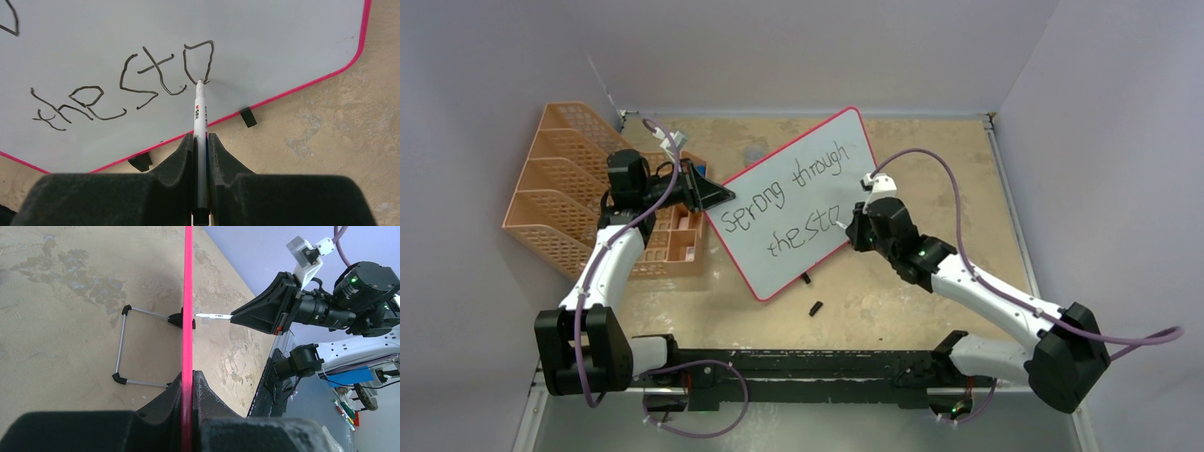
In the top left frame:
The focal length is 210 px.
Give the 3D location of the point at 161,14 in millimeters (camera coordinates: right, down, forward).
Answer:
(-30, -73, 145)

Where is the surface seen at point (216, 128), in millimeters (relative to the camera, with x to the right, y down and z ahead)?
(16, 15, 278)

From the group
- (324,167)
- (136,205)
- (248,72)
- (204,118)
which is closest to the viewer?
(136,205)

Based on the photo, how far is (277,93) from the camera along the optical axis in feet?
0.721

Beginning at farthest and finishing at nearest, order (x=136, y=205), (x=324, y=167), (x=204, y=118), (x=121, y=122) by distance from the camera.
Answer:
1. (x=324, y=167)
2. (x=121, y=122)
3. (x=204, y=118)
4. (x=136, y=205)

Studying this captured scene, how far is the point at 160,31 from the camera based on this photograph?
155 mm

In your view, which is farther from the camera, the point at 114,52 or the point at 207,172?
the point at 114,52

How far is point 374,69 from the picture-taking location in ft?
0.793

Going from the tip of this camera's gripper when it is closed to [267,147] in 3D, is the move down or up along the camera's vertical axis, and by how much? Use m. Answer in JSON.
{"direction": "down", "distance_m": 0.025}

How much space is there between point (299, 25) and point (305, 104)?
0.118 m

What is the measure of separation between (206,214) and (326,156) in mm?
223

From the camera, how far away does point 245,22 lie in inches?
6.24

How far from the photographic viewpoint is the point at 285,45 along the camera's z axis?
0.178 m

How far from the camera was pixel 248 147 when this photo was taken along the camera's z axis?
268 mm

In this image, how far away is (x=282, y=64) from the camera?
19.3cm

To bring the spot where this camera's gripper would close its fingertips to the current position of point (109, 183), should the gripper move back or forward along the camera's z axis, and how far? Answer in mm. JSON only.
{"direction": "back", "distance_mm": 117}

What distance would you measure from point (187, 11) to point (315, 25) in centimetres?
10.6

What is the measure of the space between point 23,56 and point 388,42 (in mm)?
373

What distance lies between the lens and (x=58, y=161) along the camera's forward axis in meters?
0.265

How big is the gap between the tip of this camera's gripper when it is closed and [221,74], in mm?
72

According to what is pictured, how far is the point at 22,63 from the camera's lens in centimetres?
16.3

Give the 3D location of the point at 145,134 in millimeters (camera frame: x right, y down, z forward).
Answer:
(-70, 21, 243)

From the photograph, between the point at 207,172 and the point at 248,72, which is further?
the point at 248,72

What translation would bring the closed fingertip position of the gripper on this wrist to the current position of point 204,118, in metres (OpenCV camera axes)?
(0.002, -0.014, 0.004)

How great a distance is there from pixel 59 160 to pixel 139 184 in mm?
296

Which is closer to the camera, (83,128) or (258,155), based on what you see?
(83,128)

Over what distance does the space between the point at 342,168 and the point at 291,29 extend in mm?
179
